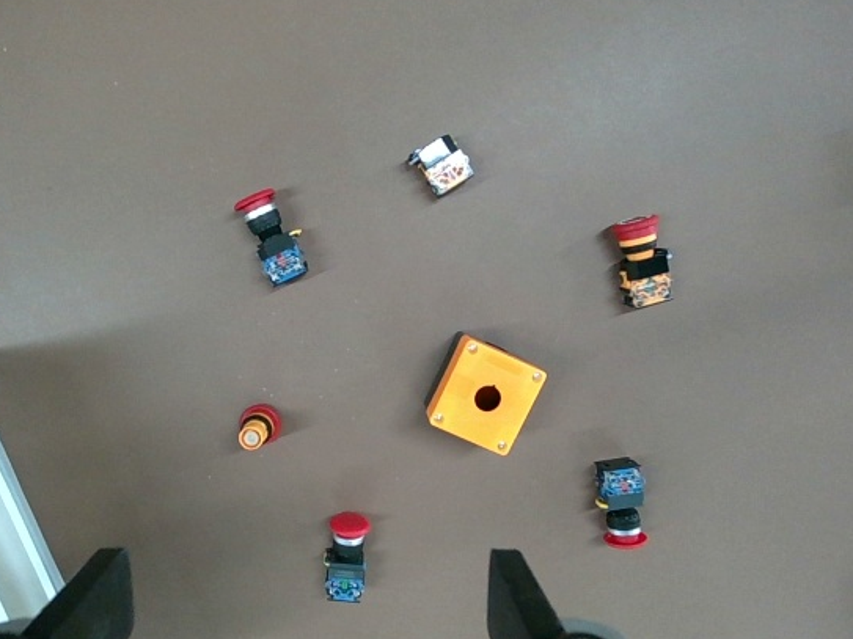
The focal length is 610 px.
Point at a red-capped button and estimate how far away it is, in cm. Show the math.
Position in the image: (347, 525)
Edge pixels: (330, 525), (369, 525)
Apparent size = 369 - 330 = 39 px
True size ≈ 3.6 cm
Depth = focal length · true size / apparent size = 610 · 3.6 / 39 = 56.3 cm
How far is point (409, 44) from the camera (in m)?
0.508
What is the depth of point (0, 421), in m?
0.571
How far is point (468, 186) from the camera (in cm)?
52.7
